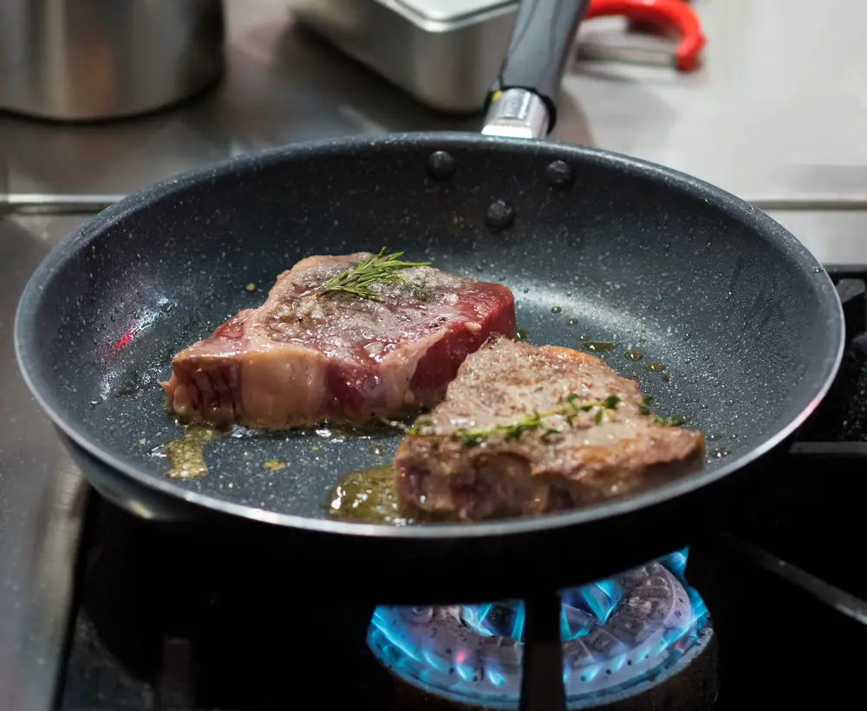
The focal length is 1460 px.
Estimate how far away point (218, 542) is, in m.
0.421
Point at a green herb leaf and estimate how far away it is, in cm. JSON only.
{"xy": [369, 275], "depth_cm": 55.0}
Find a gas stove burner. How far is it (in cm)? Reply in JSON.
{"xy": [591, 639], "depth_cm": 46.9}
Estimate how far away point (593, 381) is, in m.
0.494
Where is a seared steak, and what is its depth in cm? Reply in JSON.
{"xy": [336, 348], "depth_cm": 51.9}
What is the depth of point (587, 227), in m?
0.598
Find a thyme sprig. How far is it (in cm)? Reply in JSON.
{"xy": [538, 421], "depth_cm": 46.7}
